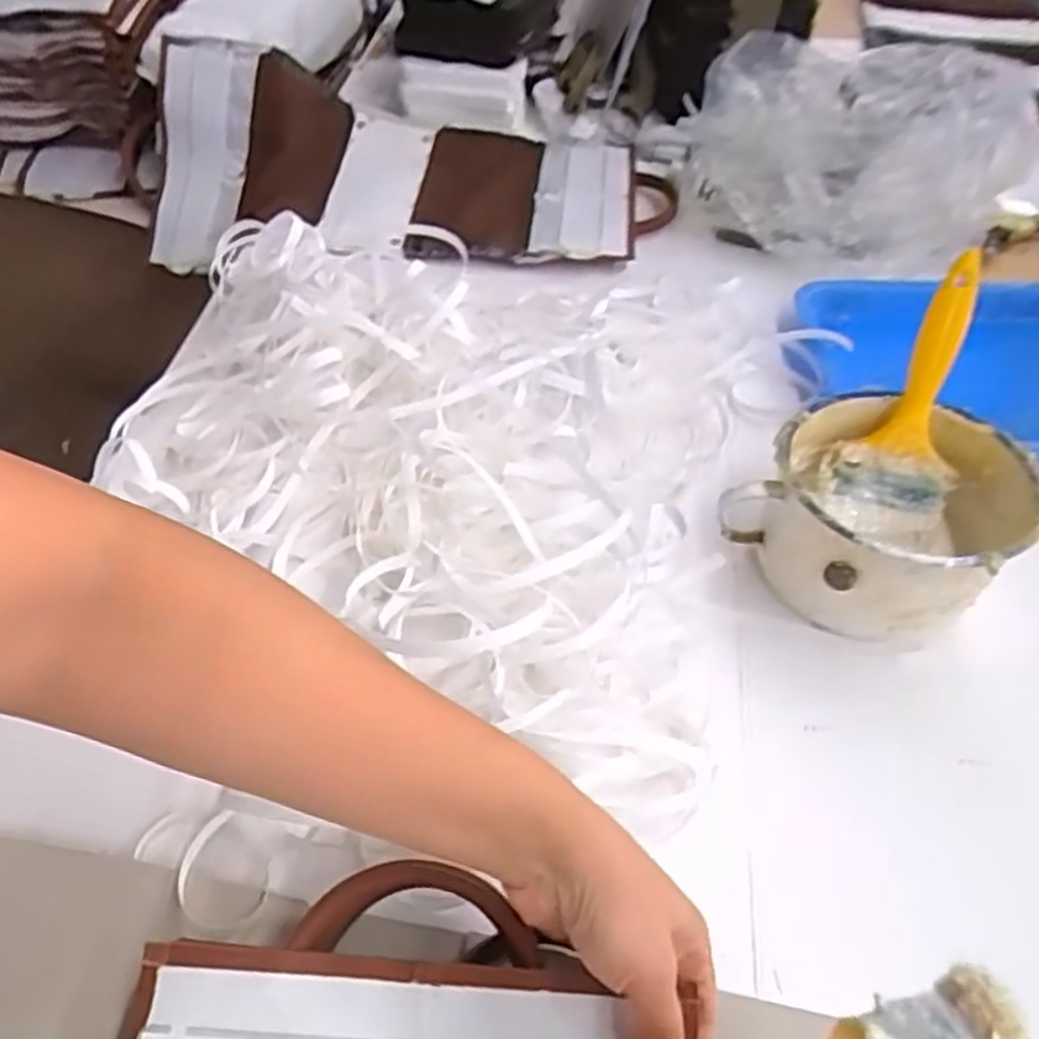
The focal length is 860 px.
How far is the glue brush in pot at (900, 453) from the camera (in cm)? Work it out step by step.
Edge pixels: (972, 247), (938, 556)
Actual size ≈ 19.1 cm
Size in the image = √((972 − 938)² + (556 − 247)²) = 311 px
Distance = focal length × actual size / size in the image = 860 × 19.1 / 311 = 52.8 cm
